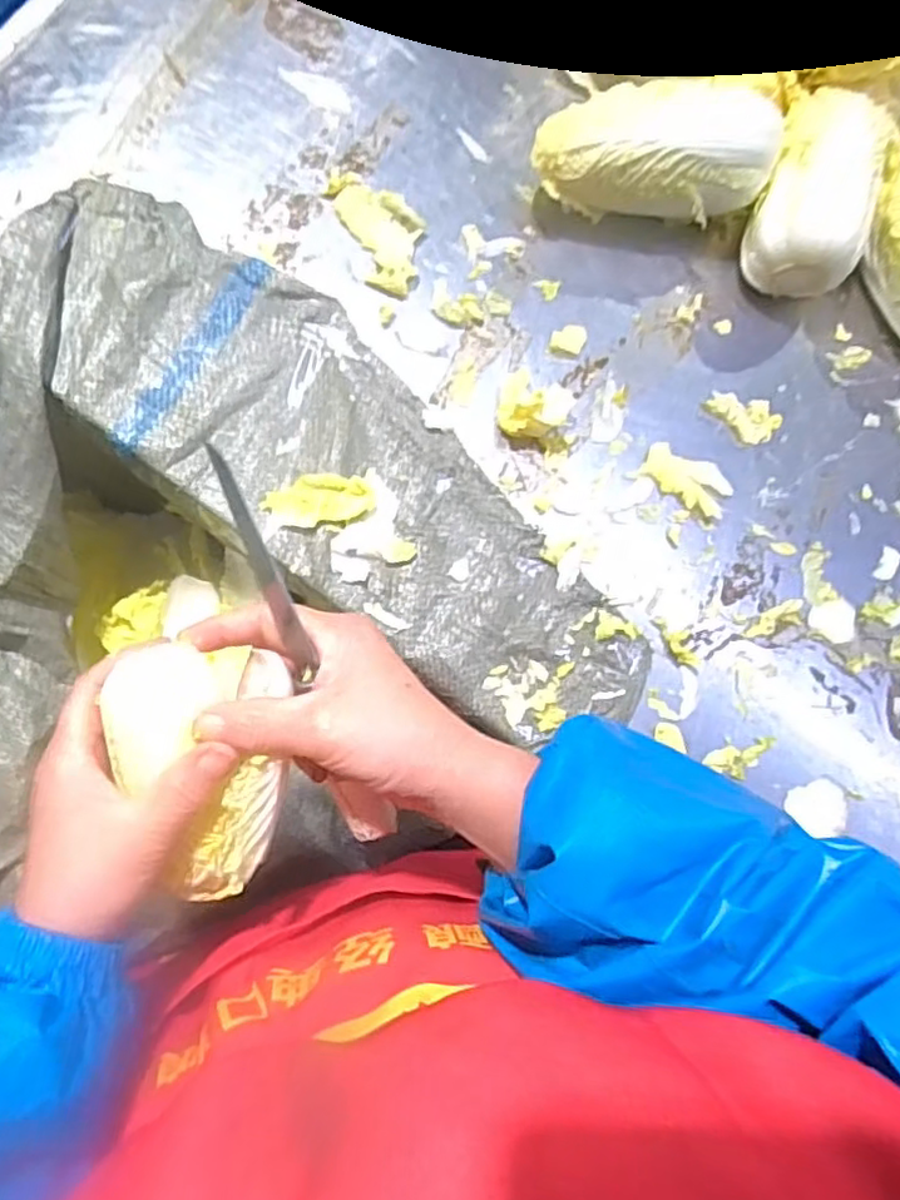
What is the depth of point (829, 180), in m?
0.485
